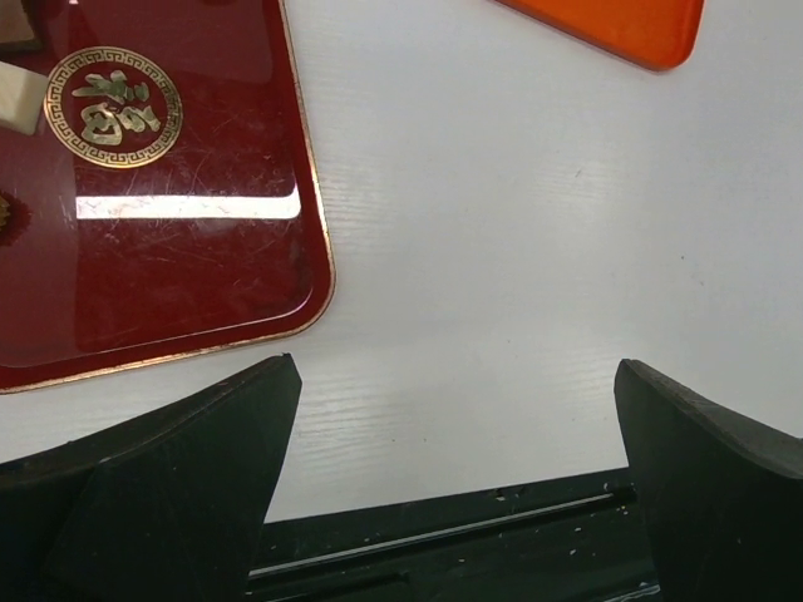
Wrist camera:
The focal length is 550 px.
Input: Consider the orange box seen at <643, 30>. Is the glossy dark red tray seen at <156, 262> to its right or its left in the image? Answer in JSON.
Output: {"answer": "left"}
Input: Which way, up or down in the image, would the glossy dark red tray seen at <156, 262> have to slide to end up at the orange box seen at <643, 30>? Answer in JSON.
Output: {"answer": "up"}
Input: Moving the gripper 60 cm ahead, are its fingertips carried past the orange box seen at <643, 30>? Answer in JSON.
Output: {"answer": true}
